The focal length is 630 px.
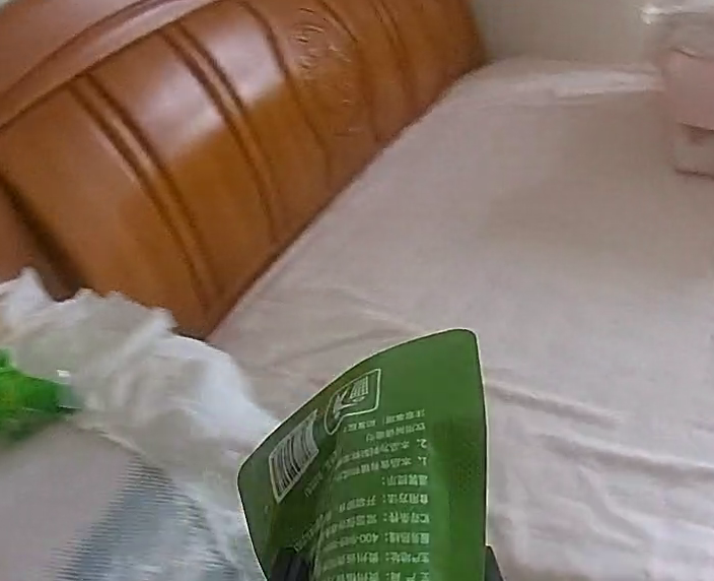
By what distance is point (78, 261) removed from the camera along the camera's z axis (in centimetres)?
73.5

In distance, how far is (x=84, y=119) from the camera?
2.495 feet

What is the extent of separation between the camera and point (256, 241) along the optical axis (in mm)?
1006

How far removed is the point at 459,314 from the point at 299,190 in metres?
0.397

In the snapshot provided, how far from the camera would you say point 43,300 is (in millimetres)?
505

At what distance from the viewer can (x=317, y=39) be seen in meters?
1.107

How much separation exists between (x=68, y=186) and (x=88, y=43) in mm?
222

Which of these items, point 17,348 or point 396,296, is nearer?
point 17,348

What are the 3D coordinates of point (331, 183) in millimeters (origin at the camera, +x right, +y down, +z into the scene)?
(-48, -201, 1159)

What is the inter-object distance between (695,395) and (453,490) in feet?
2.205

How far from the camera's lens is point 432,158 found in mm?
1218

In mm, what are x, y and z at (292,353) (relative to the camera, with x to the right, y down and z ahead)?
(-87, 85, 845)

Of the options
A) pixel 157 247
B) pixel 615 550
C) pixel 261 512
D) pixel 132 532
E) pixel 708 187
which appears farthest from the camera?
pixel 708 187

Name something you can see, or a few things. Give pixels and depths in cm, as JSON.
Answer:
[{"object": "bed", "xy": [688, 373], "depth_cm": 67.5}, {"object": "crumpled green printed pouch", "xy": [372, 555], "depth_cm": 9.3}]

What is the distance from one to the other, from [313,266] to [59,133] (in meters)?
0.449

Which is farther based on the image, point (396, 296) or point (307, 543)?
point (396, 296)

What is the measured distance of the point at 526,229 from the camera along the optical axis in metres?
0.970

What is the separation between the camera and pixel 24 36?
2.296 feet
